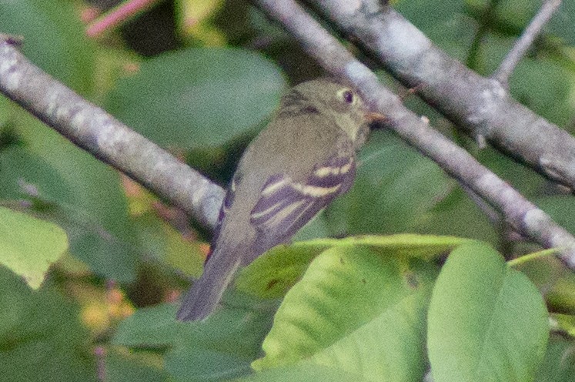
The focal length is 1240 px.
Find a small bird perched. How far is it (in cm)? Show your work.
Location: (283, 182)
Edge pixels: (182, 319), (350, 88)
Apparent size = sqrt((350 - 182)**2 + (319 - 88)**2) = 286 px
Actual size ~ 11.8 cm
Distance from the camera = focal length * actual size / apparent size = 1240 * 11.8 / 286 = 51.2 cm
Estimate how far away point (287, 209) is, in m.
0.49
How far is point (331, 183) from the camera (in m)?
0.51
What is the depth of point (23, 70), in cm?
44.6
